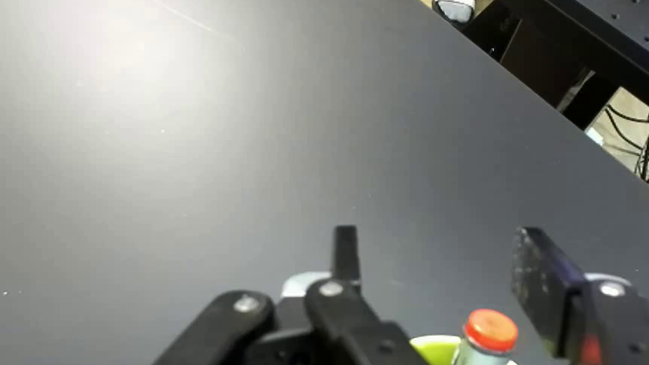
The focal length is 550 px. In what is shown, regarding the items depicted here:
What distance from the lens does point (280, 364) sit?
0.382ft

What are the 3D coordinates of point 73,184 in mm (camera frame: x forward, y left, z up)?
(340, 152, -1)

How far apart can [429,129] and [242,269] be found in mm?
160

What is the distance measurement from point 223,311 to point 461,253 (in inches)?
9.61

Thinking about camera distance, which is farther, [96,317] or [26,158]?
[26,158]

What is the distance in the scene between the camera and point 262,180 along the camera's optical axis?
1.149 feet

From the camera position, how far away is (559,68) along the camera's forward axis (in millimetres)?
540

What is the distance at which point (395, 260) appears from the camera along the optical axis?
1.078ft

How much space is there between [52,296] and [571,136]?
1.136ft

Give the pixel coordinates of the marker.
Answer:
(485,344)

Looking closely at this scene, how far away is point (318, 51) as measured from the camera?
0.411 meters

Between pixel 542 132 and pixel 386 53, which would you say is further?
pixel 386 53

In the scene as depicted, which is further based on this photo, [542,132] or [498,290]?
[542,132]

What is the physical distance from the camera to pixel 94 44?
39.8 cm

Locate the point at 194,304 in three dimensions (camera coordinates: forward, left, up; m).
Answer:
(0.307, 0.072, -0.068)

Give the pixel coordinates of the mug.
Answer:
(435, 351)

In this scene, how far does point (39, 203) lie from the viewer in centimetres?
33.2

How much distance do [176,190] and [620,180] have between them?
0.294 metres

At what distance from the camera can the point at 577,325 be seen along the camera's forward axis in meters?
0.124
